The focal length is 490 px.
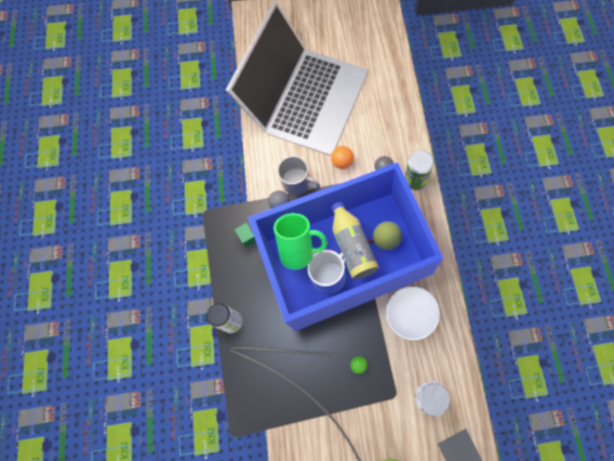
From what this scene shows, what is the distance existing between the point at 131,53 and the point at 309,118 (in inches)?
62.63

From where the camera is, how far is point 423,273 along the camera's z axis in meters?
1.179

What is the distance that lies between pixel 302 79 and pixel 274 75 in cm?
10.0

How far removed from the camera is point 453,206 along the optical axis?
2.191 metres

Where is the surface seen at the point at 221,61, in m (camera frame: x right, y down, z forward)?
(-0.425, -0.854, 2.548)

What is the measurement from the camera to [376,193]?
1.286 metres

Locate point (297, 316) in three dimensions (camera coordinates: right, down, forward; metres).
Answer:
(-0.017, 0.187, 1.091)

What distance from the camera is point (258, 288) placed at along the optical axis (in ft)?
4.246

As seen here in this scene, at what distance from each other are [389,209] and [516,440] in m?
1.205

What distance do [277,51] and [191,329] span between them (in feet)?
4.094

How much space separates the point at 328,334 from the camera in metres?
1.239

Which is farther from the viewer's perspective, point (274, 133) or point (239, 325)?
point (274, 133)

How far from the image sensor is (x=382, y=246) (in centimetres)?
123.1

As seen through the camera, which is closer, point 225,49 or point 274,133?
point 274,133

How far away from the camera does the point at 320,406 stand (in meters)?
1.185

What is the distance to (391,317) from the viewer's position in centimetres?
121.8

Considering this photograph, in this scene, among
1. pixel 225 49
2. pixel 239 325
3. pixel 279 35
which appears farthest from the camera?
pixel 225 49
